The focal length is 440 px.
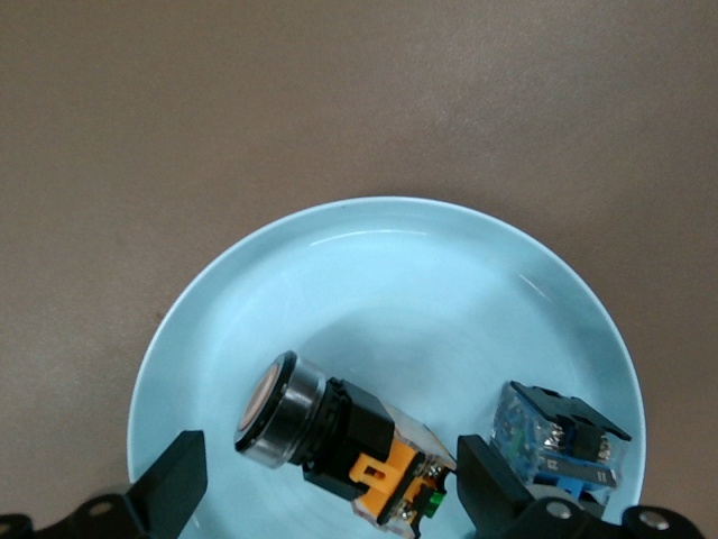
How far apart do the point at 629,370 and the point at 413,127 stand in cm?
11.6

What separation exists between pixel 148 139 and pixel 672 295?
0.212 meters

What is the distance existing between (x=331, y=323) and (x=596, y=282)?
10.5 centimetres

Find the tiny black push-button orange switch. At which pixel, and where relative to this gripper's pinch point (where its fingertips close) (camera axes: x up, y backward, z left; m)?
(336,437), offset (0.014, 0.034, -0.002)

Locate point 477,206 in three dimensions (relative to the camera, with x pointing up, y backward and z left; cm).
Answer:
(2.6, -16.7, -4.4)

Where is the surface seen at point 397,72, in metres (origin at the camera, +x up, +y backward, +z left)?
(0.075, -0.162, -0.013)

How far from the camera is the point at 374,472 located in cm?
13.1

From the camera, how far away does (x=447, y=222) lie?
0.153 meters

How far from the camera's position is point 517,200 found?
16.6cm

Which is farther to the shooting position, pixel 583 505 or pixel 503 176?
pixel 503 176

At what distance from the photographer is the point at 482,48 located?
0.161 meters

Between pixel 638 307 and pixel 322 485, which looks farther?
pixel 638 307

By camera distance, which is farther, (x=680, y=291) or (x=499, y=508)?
(x=680, y=291)

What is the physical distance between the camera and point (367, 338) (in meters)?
0.169

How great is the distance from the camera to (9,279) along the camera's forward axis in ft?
0.558

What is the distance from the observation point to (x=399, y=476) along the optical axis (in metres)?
0.130

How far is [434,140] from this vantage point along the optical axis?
0.539ft

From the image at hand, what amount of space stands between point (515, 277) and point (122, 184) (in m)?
0.154
